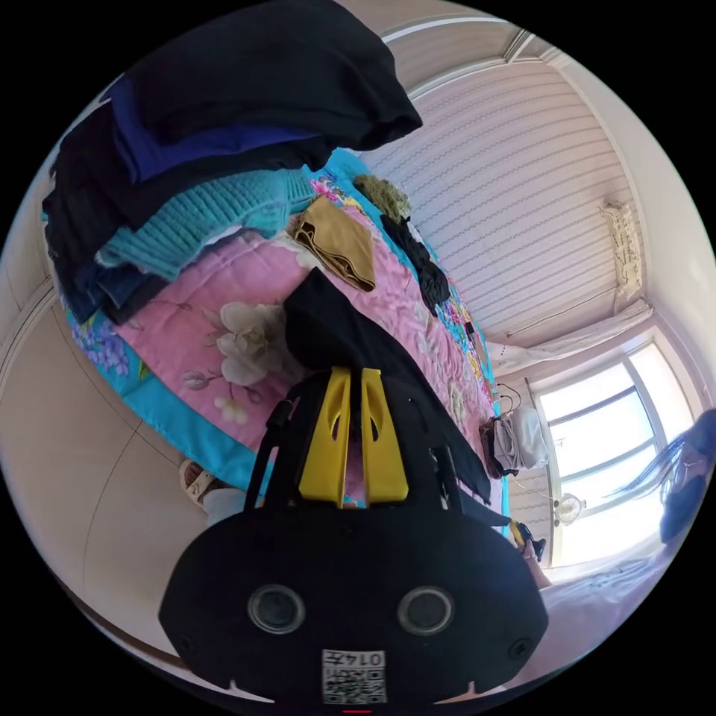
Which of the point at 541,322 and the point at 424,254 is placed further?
the point at 541,322

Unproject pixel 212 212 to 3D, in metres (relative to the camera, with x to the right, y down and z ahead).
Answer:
(-0.146, -0.151, 0.142)

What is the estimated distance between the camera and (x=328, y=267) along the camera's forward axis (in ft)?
1.605

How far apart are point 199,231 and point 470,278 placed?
2.580 meters

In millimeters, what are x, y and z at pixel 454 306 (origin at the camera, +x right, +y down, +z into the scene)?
(784, -500, 1620)

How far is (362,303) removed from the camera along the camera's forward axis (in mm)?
548

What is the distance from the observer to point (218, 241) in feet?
0.879

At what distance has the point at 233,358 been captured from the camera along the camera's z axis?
0.257 meters

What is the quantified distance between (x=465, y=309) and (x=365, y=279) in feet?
6.159

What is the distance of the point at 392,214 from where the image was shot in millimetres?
1189

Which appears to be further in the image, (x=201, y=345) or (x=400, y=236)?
(x=400, y=236)

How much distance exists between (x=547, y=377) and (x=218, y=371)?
123.53 inches

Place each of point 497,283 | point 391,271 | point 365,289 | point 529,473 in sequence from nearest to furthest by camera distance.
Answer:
1. point 365,289
2. point 391,271
3. point 529,473
4. point 497,283

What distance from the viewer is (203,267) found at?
9.77 inches

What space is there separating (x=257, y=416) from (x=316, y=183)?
0.898 metres

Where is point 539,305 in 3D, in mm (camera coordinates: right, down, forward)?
(2215, -749, 1981)

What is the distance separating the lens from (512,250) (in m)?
1.712

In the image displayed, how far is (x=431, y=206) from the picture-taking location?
170.3 centimetres

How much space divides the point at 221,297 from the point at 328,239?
0.385 m

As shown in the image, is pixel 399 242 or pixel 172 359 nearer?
pixel 172 359

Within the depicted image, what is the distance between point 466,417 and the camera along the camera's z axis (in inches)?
36.14

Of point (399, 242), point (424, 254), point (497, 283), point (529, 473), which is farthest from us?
point (497, 283)

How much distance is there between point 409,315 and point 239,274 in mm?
619
